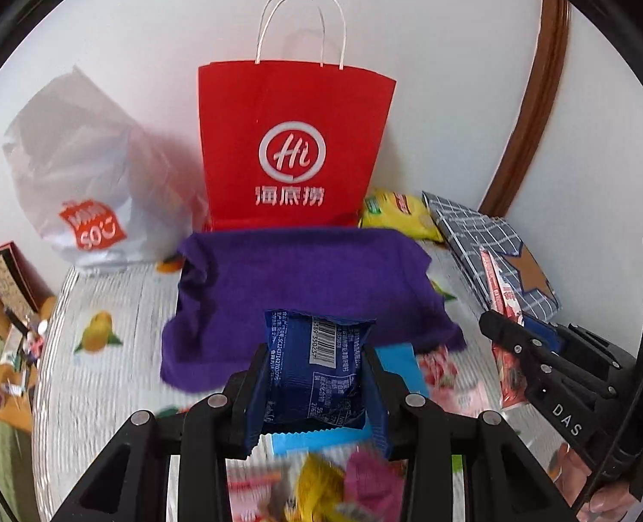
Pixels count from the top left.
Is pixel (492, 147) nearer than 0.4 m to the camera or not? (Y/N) N
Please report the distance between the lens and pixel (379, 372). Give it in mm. 88 mm
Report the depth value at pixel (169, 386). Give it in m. 0.232 m
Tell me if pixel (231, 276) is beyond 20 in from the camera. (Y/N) N
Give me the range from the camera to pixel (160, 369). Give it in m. 0.240 m
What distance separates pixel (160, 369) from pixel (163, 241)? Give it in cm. 17.8 cm
